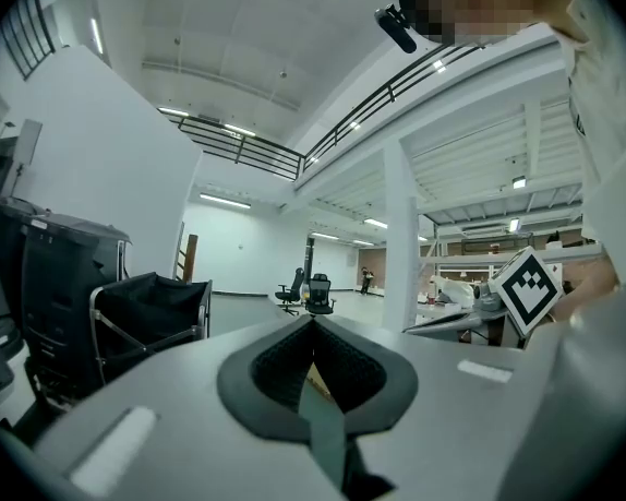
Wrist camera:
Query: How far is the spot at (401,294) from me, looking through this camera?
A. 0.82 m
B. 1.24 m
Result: B
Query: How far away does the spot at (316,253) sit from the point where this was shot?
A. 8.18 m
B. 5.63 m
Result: B
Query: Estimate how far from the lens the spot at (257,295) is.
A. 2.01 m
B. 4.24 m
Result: B
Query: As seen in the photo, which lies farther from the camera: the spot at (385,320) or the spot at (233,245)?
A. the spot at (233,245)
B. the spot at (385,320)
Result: A
